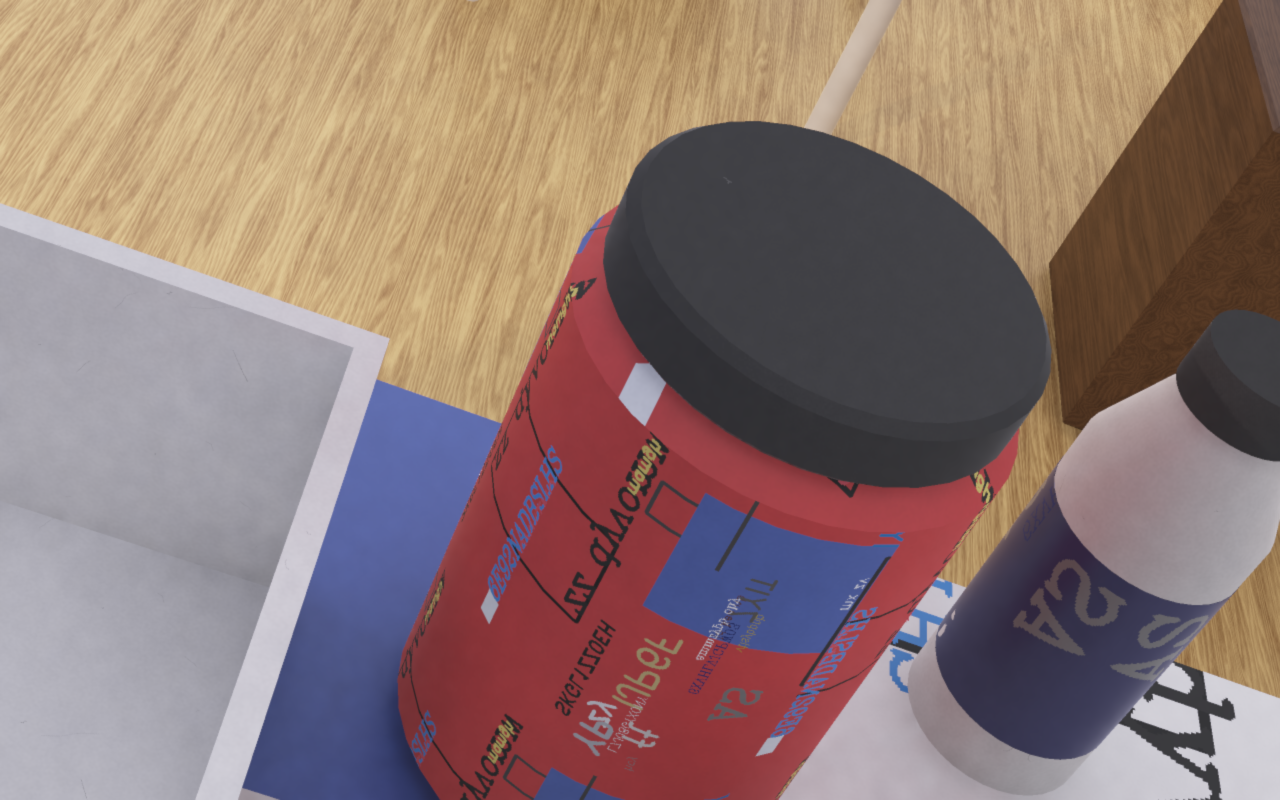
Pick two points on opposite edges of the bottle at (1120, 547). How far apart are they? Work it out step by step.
Real span ≈ 4.5 cm
Edges: (1044, 481), (1206, 622)
Span in the image = sqrt((1206 - 1044)^2 + (622 - 481)^2) = 215 px
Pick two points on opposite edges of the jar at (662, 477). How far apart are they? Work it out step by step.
Real span ≈ 8.0 cm
Edges: (508, 410), (925, 592)
Span in the image = sqrt((925 - 508)^2 + (592 - 410)^2) = 455 px
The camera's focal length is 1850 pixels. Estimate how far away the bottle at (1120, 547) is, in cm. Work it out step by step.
Distance = focal length * real span / span in the image = 1850 * 4.5 / 215 = 38.7 cm
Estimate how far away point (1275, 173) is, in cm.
150.5
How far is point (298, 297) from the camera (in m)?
1.459
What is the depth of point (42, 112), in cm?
150.7
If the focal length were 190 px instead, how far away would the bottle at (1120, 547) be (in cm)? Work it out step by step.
Distance = focal length * real span / span in the image = 190 * 4.5 / 215 = 4.0 cm
